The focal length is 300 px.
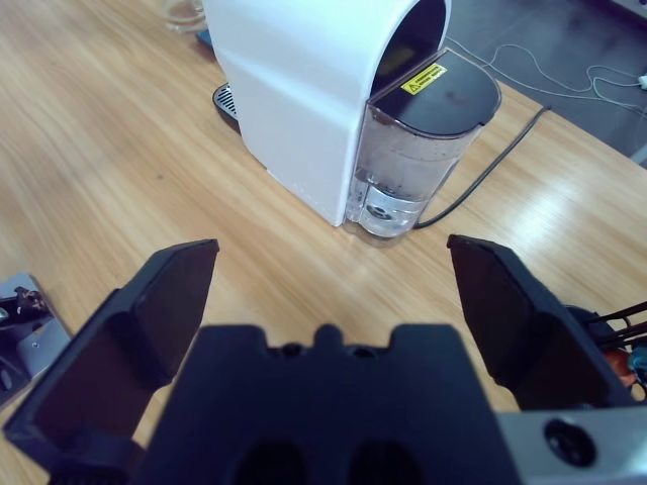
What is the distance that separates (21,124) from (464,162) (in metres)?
0.615

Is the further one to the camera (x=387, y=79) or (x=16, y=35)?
(x=16, y=35)

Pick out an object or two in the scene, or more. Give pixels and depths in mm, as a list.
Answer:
- coffee machine (314, 91): 234 mm

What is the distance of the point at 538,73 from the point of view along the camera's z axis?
1.824m

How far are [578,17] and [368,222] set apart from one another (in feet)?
10.773

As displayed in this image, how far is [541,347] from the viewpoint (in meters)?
0.074

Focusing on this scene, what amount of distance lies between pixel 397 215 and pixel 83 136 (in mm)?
423

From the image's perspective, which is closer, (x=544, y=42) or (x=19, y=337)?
(x=19, y=337)

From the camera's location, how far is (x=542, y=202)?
0.397 metres

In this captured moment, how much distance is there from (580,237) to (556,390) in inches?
16.07

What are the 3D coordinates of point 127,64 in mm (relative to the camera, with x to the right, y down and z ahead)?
(-321, -303, 465)

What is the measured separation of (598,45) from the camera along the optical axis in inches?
81.61

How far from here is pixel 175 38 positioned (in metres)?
0.501

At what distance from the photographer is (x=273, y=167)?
0.369 meters

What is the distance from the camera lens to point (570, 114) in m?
1.667

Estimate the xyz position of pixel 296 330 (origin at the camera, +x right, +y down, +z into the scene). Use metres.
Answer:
(-0.035, 0.075, 0.300)

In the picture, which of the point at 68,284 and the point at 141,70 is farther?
the point at 141,70

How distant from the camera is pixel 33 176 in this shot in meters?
0.360
